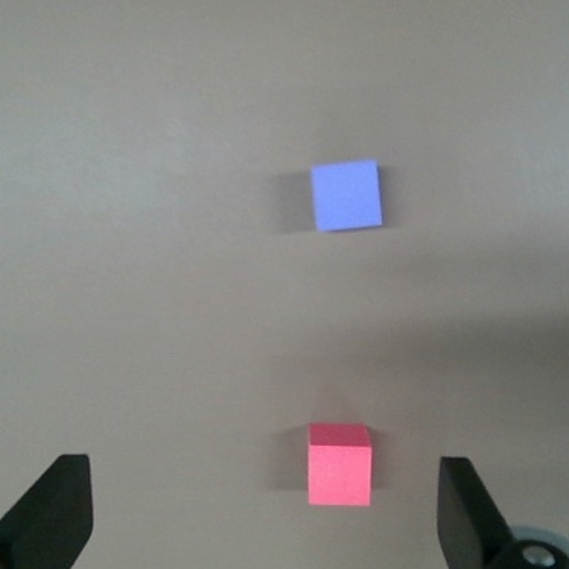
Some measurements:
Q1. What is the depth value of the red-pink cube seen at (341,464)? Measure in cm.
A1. 58.3 centimetres.

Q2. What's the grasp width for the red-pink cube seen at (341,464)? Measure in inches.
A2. 2.5 inches.

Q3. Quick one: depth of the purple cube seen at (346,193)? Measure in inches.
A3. 21.7 inches.

